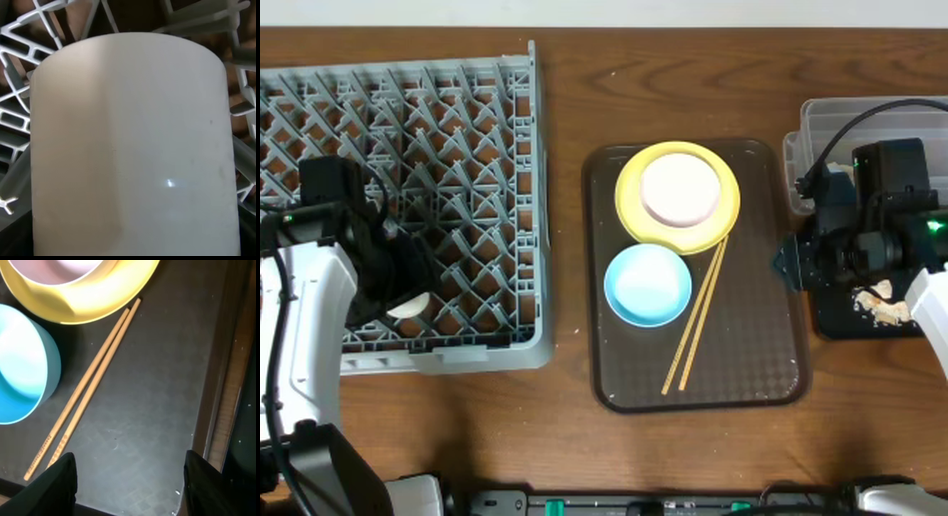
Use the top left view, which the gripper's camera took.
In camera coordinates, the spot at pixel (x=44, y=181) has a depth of 2.7 inches.
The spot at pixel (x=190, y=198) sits 2.4 inches from the camera.
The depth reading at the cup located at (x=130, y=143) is 2.4 inches.
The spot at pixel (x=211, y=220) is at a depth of 2.5 inches.
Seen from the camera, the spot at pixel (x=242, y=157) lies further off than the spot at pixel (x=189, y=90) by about 2.1 inches.
